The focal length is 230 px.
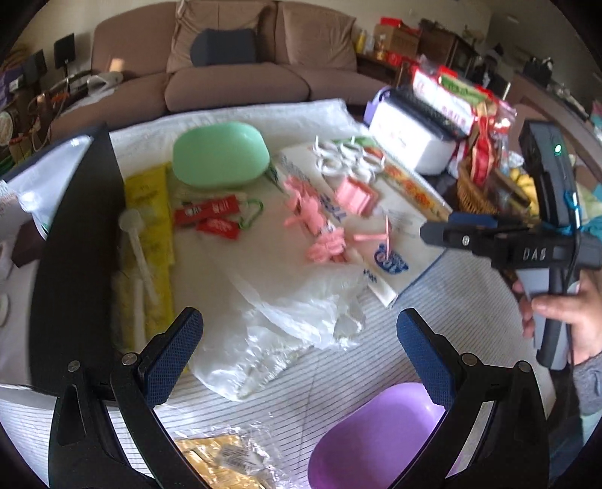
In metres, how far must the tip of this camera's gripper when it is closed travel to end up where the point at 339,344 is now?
0.051

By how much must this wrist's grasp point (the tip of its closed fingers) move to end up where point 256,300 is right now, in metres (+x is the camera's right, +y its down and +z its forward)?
(-0.030, 0.007, 0.035)

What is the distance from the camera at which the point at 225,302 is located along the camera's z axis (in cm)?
19.3

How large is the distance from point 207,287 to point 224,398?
10.0 centimetres

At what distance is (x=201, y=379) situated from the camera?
0.136 meters

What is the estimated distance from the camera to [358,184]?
272 mm

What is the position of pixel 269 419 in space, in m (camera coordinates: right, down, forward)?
(-0.023, 0.136, 0.141)

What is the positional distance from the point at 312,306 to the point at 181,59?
139.4cm

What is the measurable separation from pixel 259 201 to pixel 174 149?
5.76 inches

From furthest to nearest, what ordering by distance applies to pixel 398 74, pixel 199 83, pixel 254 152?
pixel 398 74
pixel 199 83
pixel 254 152

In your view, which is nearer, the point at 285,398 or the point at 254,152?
the point at 285,398

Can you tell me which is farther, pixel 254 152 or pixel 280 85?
pixel 280 85

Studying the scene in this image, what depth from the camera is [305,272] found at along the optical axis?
0.668 ft

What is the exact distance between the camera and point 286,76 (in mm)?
872

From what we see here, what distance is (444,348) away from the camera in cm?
7.0

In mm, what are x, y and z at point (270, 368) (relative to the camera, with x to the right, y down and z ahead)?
(-20, 92, 153)

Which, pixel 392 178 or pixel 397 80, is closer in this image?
pixel 392 178

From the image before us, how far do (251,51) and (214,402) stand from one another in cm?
139.7

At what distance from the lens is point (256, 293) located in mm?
171

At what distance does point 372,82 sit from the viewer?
107.5 cm

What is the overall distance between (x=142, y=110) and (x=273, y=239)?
0.886m

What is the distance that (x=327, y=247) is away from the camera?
0.223 metres

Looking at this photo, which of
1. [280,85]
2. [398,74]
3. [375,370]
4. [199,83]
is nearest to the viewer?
[375,370]

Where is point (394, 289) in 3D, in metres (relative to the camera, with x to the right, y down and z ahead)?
(0.089, 0.043, 0.201)

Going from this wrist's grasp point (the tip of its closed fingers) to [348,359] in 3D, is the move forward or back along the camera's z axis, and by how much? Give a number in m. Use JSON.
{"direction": "forward", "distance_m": 0.051}

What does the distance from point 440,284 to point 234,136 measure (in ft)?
1.141

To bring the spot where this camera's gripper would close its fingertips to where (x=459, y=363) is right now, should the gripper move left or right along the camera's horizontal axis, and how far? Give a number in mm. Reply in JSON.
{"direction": "right", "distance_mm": 58}
